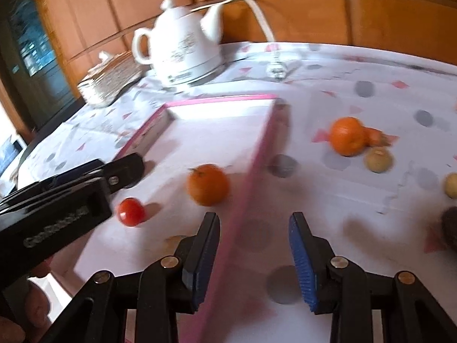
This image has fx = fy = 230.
Measured against the small tan round fruit located at <379, 159>, the orange fruit located at <207, 181> falls to the left in the image.
depth from camera, the white kettle vs the orange fruit located at <207, 181>: farther
the white kettle is the destination; in depth from the camera, the small tan round fruit located at <379, 159> goes farther
In image terms, the vertical direction the white kettle must move to reach the orange fruit located at <207, 181> is down.
The side of the image the small tan round fruit located at <379, 159> must move toward to reach the white kettle is the left.
